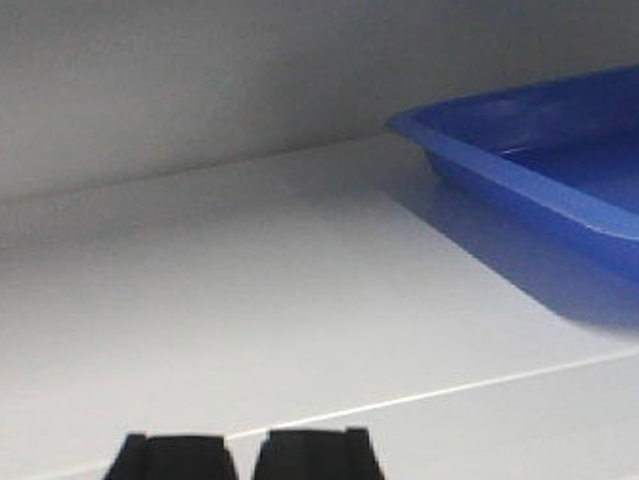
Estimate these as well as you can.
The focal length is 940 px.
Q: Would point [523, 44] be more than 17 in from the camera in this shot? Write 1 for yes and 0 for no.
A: 1
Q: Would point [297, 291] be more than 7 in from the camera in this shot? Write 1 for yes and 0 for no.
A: 1
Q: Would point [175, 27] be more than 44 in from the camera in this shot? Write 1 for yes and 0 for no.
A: 0
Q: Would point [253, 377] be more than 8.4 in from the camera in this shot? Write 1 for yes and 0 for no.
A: 1
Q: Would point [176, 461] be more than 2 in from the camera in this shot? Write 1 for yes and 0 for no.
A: 1
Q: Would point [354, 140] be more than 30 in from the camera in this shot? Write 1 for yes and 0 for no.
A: 0
